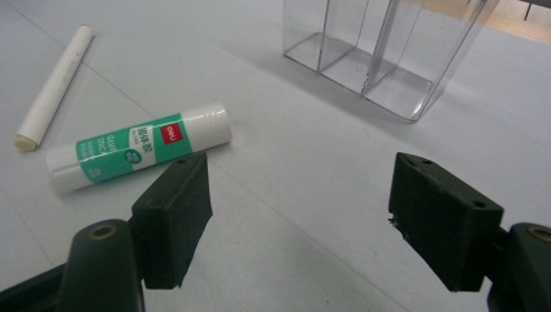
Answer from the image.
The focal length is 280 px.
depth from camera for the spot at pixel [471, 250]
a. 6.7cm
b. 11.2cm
a
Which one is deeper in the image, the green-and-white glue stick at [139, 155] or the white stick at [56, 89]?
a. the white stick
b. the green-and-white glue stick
a
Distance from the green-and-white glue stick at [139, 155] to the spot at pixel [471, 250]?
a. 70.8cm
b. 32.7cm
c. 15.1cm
c
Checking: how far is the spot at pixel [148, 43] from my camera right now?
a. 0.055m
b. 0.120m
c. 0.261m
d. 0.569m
c
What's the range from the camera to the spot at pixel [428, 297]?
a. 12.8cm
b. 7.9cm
a
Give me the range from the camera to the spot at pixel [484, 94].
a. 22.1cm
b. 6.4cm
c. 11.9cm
a
